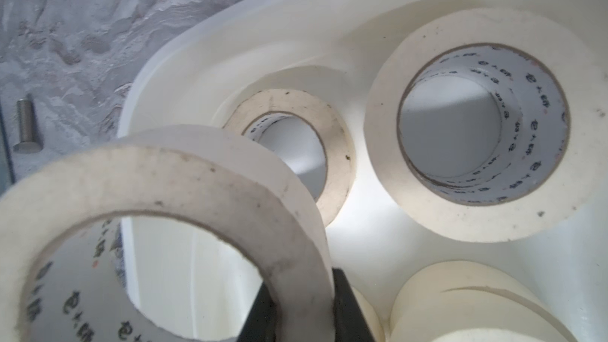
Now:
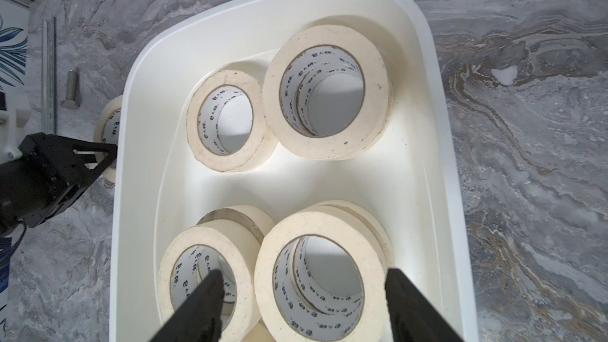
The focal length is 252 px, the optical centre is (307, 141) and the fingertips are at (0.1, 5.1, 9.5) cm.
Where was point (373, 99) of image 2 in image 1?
[589, 136]
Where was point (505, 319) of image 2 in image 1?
out of view
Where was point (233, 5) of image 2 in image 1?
out of view
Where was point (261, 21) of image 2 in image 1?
[337, 7]
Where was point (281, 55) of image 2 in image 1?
[393, 67]
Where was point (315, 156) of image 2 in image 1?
[480, 237]
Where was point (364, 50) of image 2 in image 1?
[560, 50]
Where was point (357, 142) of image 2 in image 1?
[563, 212]
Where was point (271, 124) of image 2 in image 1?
[383, 180]
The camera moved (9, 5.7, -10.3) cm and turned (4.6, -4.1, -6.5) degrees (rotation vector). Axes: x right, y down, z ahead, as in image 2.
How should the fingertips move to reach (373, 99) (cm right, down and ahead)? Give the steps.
In image 1: (589, 136)
Lens distortion: small
With the camera's turn undone = (589, 136) rotated by (-4.6, 4.1, 6.5) degrees = (633, 193)
Disparity in x = 633 - 373 = 260 px
Pixels from centre = 633 - 307 = 326 px
Depth = (focal length · move right - pixels from centre · move ahead) / disparity = (252 · 9 - 326 · (-10.3)) / 260 = (2268 - (-3357.8)) / 260 = 5625.8 / 260 = 21.6 cm
Right of the camera ≈ 5.7 cm
Down from the camera ≈ -3.4 cm
Offset = (right, down, depth) - fingertips = (5.7, -3.4, 21.6) - (0.1, 5.1, 9.5) = (5.6, -8.5, 12.1) cm
If I closed now, would that point be between the fingertips? no
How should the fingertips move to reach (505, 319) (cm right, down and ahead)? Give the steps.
In image 1: out of view, so can't triangulate
Depth by eye ≈ 23.0 cm
Right of the camera ≈ 18.2 cm
Down from the camera ≈ 15.1 cm
Offset = (right, down, depth) - fingertips = (18.2, 15.1, 23.0) - (0.1, 5.1, 9.5) = (18.1, 10.0, 13.5) cm
If I closed now, would that point be between the fingertips? no
